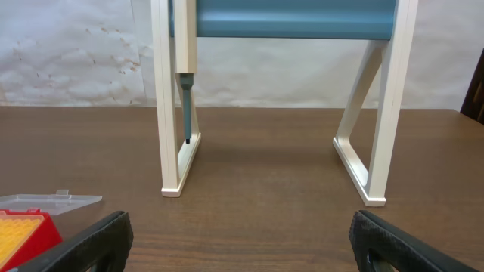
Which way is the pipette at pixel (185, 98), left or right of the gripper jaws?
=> left
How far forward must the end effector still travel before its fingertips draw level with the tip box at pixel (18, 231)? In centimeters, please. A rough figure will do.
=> 8 cm
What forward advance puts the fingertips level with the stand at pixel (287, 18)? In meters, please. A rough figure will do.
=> 0.24 m
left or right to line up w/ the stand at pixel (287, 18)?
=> right
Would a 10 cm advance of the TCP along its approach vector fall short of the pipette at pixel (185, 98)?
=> yes
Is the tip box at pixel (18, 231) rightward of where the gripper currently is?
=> no
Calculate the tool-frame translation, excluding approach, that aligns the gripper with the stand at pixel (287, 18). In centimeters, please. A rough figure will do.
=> right: 5 cm, up: 6 cm
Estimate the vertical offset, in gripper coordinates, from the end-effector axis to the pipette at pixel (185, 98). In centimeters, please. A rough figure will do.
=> down: 3 cm
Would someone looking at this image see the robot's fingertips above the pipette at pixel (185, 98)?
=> no
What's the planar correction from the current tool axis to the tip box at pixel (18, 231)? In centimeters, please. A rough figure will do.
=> left: 21 cm, down: 11 cm
